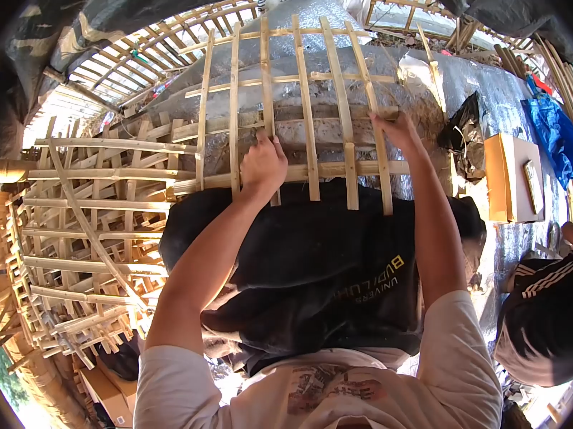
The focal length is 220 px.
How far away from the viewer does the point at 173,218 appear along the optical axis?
0.381 m

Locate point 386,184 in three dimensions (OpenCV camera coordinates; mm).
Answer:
(204, -63, 414)

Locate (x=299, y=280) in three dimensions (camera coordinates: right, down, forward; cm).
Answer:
(2.3, 11.7, 37.5)

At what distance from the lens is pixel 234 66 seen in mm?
424

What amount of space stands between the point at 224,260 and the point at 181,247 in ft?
0.292

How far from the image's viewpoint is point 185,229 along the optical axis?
35.9cm

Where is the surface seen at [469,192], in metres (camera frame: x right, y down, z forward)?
(0.529, -0.070, 0.470)

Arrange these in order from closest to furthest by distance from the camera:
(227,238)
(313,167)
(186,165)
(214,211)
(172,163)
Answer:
(227,238), (214,211), (313,167), (172,163), (186,165)

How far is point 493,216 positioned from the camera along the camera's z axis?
0.457m

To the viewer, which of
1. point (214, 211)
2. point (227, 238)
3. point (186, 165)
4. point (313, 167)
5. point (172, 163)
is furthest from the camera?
point (186, 165)

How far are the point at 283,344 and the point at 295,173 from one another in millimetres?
318

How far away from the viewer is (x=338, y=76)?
41.3 centimetres

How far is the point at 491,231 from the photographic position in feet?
1.514

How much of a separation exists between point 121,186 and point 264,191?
406 mm

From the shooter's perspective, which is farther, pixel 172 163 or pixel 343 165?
pixel 172 163

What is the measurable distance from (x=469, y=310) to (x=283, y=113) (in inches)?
19.14

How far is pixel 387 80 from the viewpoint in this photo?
0.411 metres

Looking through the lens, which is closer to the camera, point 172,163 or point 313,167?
point 313,167

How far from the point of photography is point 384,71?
1.634 feet

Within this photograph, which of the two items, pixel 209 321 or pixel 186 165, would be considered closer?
pixel 209 321

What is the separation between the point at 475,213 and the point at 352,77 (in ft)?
1.294

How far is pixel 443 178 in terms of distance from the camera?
0.493 m

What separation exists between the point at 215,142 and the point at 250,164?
0.730ft
